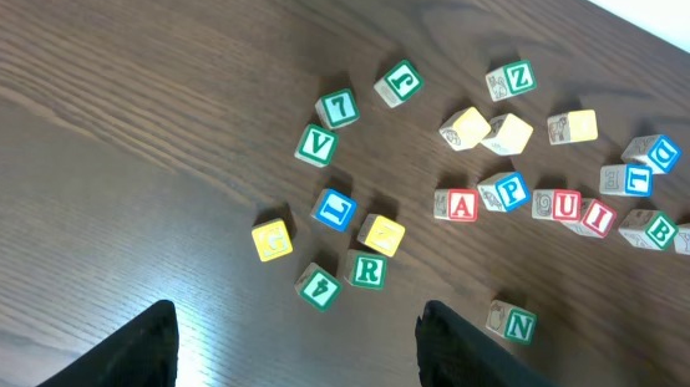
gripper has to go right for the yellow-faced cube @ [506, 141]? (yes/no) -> Yes.
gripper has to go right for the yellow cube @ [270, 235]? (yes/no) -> No.
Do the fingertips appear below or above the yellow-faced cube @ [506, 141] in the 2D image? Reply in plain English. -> The fingertips appear below the yellow-faced cube @ [506, 141] in the 2D image.
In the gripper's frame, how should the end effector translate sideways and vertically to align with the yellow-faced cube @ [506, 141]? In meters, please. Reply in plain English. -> Aligning the claw with the yellow-faced cube @ [506, 141] in the gripper's frame takes 0.206 m right and 0.065 m down.
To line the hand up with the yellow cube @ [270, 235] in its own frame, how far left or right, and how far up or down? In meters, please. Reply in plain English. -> Aligning the claw with the yellow cube @ [270, 235] in the tool frame takes 0.021 m left and 0.131 m down.
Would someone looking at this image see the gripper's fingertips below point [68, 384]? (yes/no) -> No.
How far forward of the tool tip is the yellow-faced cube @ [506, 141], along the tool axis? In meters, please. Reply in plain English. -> Along the gripper's pointing direction, the yellow-faced cube @ [506, 141] lies ahead of the fingertips by 0.298 m.
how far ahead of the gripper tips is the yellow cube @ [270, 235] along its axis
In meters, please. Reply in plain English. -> Ignoring sideways offset, the yellow cube @ [270, 235] is ahead of the fingertips along the tool axis by 0.233 m.
